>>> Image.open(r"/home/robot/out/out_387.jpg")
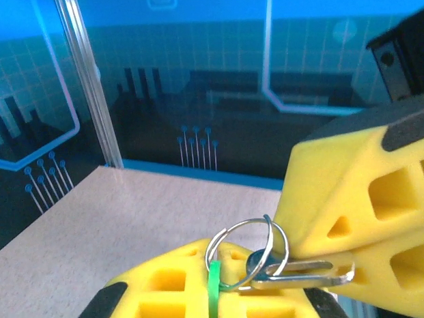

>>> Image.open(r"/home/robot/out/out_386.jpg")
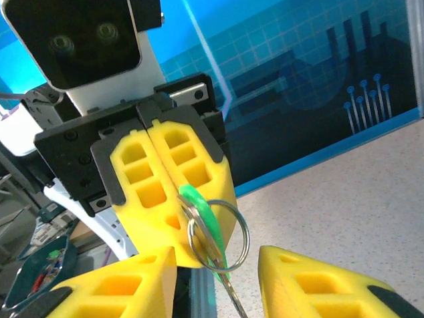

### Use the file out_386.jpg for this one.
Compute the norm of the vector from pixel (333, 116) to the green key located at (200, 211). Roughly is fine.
Roughly 75 centimetres.

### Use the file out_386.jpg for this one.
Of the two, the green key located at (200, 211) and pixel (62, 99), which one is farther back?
I think pixel (62, 99).

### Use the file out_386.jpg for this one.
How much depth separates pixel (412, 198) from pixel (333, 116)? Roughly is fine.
Around 25 centimetres, I think.

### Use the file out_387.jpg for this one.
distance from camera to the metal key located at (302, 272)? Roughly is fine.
Approximately 7 centimetres.

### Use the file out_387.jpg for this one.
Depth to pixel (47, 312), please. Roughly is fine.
Estimated at 46 centimetres.

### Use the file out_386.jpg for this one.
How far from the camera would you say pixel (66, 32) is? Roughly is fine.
That's 10 centimetres.

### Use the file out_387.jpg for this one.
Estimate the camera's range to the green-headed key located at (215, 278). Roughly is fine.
6 centimetres or so.

